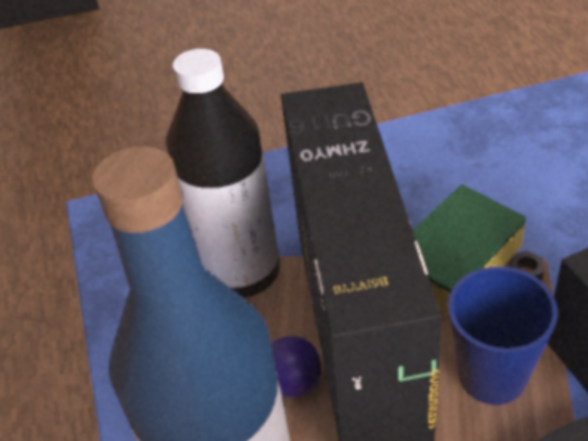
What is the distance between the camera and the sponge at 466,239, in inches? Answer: 24.8
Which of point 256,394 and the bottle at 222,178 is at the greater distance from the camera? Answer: bottle at 222,178
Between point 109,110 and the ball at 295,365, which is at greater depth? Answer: point 109,110
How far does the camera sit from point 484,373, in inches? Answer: 20.9
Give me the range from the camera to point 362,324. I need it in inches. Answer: 17.1
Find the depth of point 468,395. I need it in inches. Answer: 22.5
